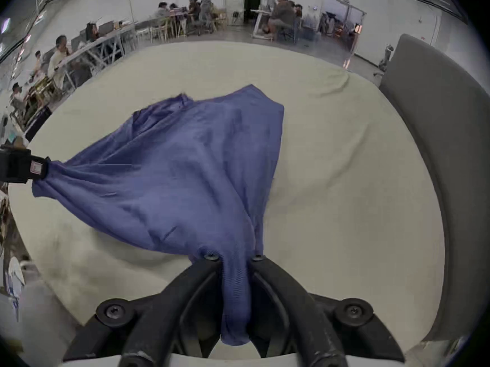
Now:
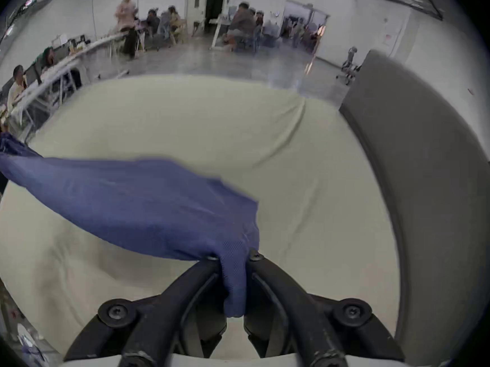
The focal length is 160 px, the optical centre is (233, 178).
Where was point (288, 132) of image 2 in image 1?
[338, 85]
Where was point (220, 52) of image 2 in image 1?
[261, 40]
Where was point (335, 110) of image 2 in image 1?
[375, 86]
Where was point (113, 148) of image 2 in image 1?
[186, 72]
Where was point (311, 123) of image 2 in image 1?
[356, 86]
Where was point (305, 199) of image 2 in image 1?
[361, 124]
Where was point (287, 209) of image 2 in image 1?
[349, 124]
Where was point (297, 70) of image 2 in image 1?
[336, 63]
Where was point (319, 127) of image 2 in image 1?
[362, 90]
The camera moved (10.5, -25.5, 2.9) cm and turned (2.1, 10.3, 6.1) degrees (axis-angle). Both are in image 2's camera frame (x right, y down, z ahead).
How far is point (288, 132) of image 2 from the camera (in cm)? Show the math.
Match in image 1: (338, 85)
Lens distortion: too large to triangulate
Depth by eye ≈ 58.3 cm
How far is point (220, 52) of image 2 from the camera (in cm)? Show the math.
Match in image 1: (261, 40)
Lens distortion: too large to triangulate
Depth by eye ≈ 292.2 cm
